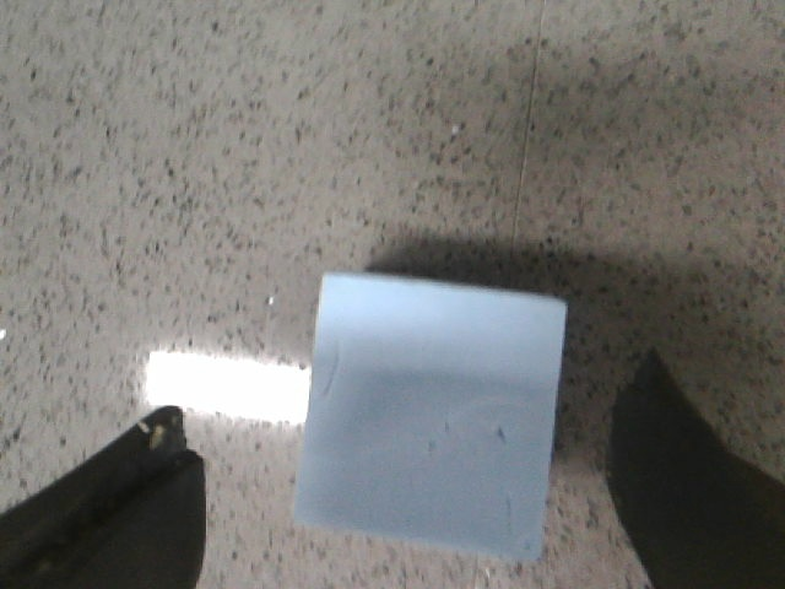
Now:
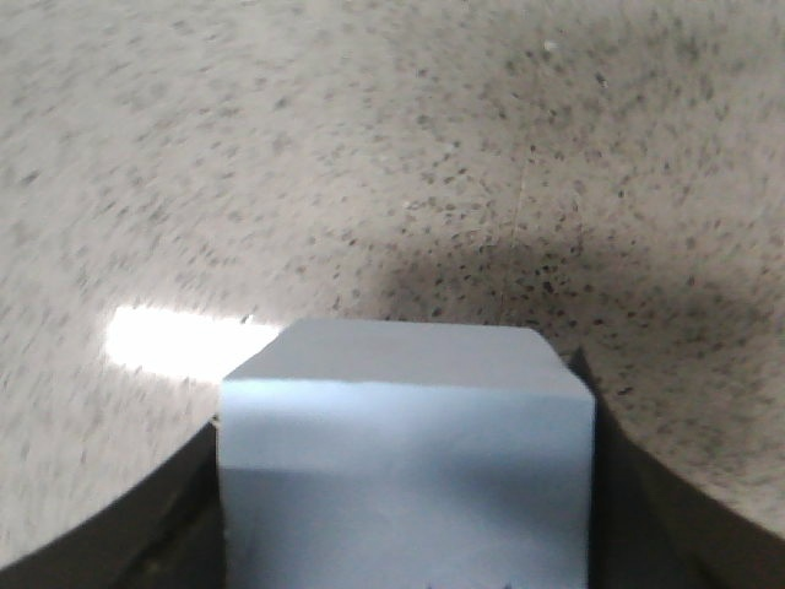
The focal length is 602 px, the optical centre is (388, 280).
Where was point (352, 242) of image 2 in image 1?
[366, 222]
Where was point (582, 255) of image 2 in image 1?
[582, 226]
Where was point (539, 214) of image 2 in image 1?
[540, 188]
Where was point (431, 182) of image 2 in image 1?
[438, 162]
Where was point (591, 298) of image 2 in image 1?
[594, 268]
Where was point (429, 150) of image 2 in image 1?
[437, 133]
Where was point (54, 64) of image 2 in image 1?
[97, 68]
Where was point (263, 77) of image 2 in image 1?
[286, 72]
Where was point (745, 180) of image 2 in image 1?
[737, 151]
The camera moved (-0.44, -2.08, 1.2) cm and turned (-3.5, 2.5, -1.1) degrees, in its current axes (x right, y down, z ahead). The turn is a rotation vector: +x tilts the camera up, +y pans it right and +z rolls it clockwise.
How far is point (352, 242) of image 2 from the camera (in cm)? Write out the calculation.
Match in image 1: (366, 222)
Lens distortion: small
Corrected for the turn = (366, 222) rotated by (3.5, -2.5, 1.1) degrees = (341, 184)
Parallax in y = 184 - 242 = -58 px
Pixels from centre = 184 - 280 = -96 px
Depth = (focal length * move down - pixels from centre * move ahead) / parallax = (602 * (-2.08) - (-96) * 1.2) / (-58) = (-1252.16 - (-115.2)) / (-58) = -1136.96 / (-58) = 19.6 cm
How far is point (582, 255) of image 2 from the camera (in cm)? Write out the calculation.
Match in image 1: (582, 226)
Lens distortion: small
Corrected for the turn = (582, 226) rotated by (3.5, -2.5, 1.1) degrees = (556, 193)
Parallax in y = 193 - 255 = -62 px
Pixels from centre = 193 - 280 = -87 px
Depth = (focal length * move down - pixels from centre * move ahead) / parallax = (602 * (-2.08) - (-87) * 1.2) / (-62) = (-1252.16 - (-104.4)) / (-62) = -1147.76 / (-62) = 18.5 cm
